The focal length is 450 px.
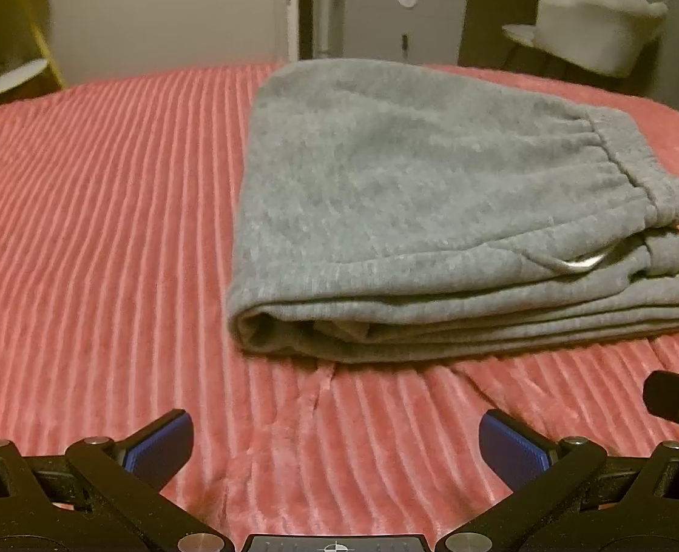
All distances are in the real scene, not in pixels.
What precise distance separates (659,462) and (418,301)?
0.153m

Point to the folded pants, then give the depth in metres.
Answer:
(429, 205), 0.260 metres

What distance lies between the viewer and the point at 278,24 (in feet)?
5.850

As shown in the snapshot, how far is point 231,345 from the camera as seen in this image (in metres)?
0.254

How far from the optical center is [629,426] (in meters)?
0.220

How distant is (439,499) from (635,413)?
138 mm

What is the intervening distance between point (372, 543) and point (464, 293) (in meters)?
0.175

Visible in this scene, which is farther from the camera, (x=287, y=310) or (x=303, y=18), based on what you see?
(x=303, y=18)

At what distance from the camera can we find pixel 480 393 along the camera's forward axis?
0.237 metres

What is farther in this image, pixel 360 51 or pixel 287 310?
pixel 360 51

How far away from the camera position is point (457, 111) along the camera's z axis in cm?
32.1

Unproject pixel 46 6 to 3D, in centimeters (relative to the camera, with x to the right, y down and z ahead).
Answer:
(-128.5, -124.4, 149.0)

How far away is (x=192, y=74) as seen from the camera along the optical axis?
1.887ft

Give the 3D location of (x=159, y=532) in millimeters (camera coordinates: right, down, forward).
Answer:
(-29, 40, 61)

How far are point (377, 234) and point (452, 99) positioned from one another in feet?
0.502

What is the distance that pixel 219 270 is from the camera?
11.76 inches

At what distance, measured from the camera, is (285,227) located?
244 mm
